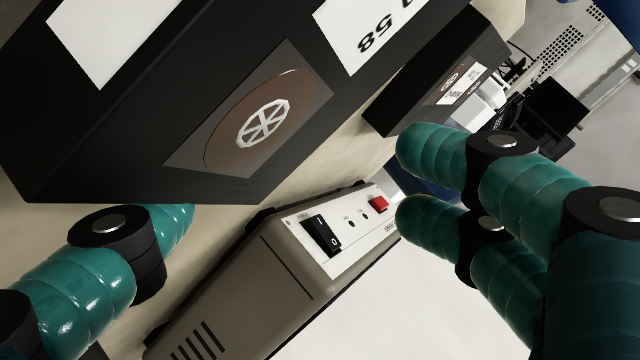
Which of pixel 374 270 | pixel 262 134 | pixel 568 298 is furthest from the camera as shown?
pixel 374 270

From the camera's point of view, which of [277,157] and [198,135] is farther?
[277,157]

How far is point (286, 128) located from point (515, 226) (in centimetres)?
6.8

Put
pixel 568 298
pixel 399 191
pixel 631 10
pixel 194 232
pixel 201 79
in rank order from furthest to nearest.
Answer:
pixel 631 10
pixel 399 191
pixel 194 232
pixel 201 79
pixel 568 298

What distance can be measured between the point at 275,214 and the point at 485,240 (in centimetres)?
23.5

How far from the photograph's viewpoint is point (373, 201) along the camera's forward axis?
47.7 cm

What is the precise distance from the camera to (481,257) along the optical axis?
4.17 inches

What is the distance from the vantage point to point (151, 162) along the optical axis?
3.58 inches

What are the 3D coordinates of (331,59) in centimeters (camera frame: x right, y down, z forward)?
(0.3, -3.1, 11.3)

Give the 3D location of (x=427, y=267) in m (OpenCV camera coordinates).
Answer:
(0.381, 0.310, 1.539)

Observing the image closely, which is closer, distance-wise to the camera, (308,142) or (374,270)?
(308,142)

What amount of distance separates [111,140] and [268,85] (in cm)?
3.7

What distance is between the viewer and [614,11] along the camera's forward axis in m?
2.502

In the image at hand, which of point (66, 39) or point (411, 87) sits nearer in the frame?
point (66, 39)

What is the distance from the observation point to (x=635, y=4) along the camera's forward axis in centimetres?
243.8

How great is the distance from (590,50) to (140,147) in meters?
3.844

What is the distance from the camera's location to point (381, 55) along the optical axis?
0.136 metres

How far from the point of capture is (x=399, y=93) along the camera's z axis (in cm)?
30.8

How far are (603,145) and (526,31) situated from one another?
3.471 feet

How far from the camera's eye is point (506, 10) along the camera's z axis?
390 mm

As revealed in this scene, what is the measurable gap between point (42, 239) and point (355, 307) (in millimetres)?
935

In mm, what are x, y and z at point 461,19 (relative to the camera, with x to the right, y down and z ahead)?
(92, -104, 282)

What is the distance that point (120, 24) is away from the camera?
2.77 inches
